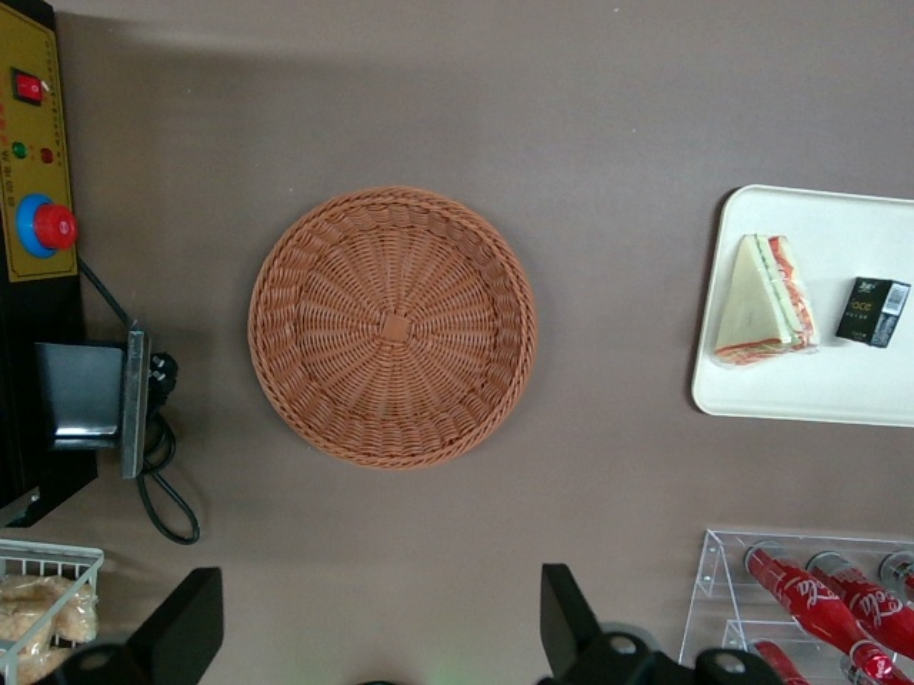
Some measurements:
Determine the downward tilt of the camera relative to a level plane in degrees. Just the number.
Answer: 78
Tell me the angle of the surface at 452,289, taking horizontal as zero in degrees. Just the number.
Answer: 1
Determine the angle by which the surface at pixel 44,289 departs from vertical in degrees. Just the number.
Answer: 1
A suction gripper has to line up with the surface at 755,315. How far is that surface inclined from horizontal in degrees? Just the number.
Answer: 88
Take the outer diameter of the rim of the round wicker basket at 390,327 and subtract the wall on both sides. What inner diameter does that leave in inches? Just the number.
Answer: 10.8
